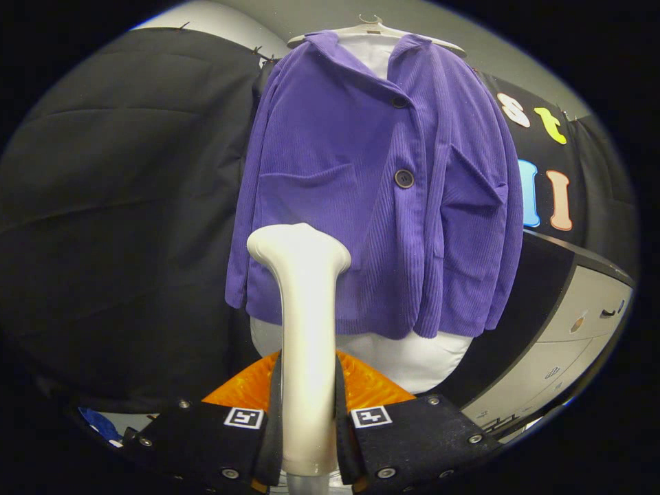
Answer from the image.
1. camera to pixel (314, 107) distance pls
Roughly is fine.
24 centimeters
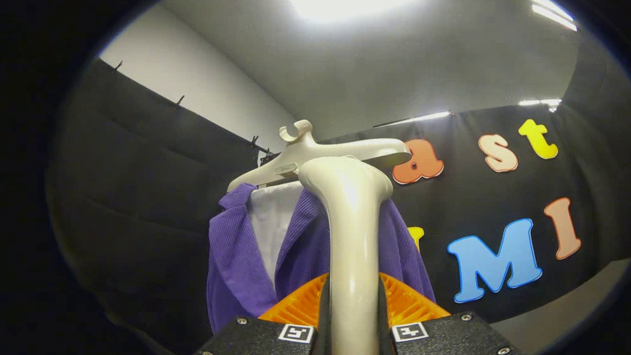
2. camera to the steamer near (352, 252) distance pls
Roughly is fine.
12 centimeters
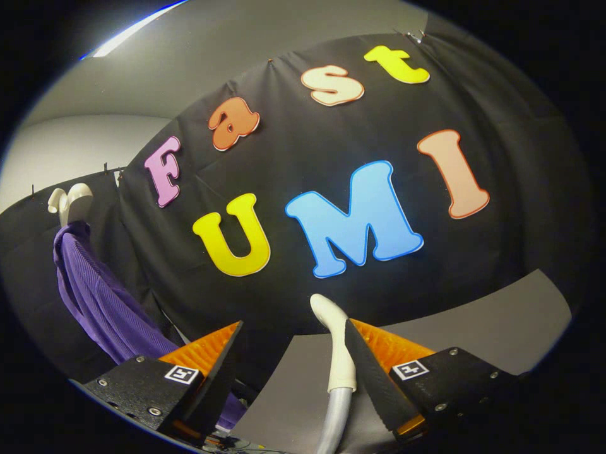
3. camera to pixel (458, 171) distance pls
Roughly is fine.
44 centimeters
